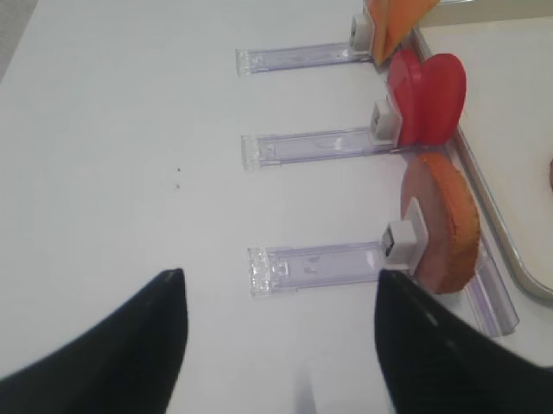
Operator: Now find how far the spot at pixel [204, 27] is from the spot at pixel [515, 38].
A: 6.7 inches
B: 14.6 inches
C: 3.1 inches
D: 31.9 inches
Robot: B
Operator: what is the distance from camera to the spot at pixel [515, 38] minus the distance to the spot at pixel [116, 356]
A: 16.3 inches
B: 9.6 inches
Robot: A
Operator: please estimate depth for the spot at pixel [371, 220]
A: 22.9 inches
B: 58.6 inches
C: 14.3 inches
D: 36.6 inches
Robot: C
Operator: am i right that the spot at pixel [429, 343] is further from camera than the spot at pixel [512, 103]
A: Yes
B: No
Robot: B
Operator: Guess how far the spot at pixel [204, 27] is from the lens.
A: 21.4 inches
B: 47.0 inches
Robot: A
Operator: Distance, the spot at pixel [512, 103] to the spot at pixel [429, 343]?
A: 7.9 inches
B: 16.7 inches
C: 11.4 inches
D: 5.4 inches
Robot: B
